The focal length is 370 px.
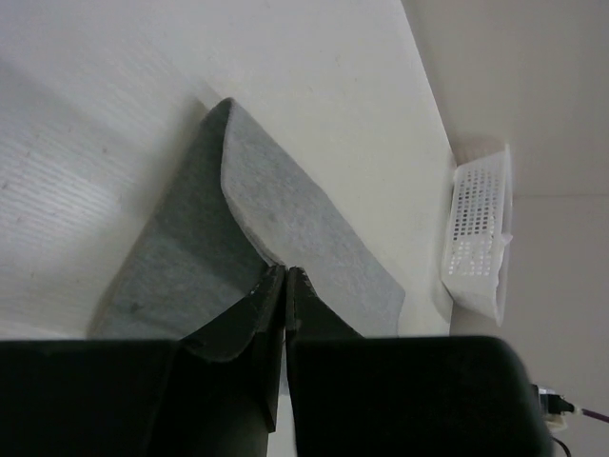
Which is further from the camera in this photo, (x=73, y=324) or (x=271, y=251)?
(x=271, y=251)

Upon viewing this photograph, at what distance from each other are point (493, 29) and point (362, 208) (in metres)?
0.37

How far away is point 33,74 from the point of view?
0.521ft

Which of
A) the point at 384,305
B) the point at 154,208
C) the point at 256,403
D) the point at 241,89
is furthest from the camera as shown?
the point at 384,305

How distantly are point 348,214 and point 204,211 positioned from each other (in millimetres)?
204

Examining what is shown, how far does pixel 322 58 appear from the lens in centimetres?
35.0

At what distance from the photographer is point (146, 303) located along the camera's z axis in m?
0.21

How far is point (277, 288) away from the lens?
0.382ft

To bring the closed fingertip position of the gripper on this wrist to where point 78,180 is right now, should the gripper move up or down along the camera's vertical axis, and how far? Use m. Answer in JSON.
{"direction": "up", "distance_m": 0.042}

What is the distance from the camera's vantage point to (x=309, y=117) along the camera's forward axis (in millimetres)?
335

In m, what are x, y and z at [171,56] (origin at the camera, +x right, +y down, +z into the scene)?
(-0.073, -0.103, 0.215)

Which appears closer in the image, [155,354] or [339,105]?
[155,354]

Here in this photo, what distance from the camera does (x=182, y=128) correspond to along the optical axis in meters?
0.22

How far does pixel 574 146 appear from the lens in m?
0.72

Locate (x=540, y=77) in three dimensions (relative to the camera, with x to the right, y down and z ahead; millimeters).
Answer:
(398, -255, 599)

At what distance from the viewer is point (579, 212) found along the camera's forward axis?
849 millimetres

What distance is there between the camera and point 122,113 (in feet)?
0.63

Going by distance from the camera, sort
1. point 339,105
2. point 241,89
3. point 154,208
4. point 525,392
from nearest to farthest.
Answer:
point 525,392 → point 154,208 → point 241,89 → point 339,105

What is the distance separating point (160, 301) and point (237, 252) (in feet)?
0.22

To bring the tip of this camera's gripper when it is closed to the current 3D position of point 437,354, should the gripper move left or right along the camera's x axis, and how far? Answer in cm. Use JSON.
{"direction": "right", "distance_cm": 1.7}

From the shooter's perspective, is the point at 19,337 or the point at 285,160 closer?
the point at 19,337

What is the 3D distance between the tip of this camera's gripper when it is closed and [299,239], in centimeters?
17.2

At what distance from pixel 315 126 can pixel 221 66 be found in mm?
120

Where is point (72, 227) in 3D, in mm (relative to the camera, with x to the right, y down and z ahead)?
(-106, -3, 174)

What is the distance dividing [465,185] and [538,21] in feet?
1.09

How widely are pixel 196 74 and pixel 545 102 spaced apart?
25.92 inches

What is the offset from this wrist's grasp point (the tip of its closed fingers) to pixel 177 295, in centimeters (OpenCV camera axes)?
(-6.8, 2.1, 7.4)
